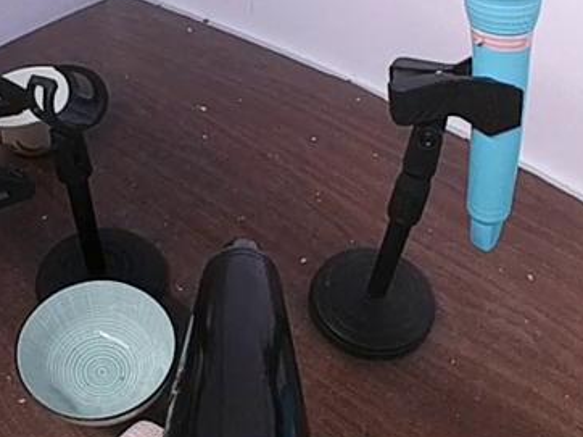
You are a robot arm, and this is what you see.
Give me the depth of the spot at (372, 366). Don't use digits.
Seventeen inches.

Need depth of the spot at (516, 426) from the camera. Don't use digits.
Fifteen inches.

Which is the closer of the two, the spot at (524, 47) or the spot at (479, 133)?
The spot at (524, 47).

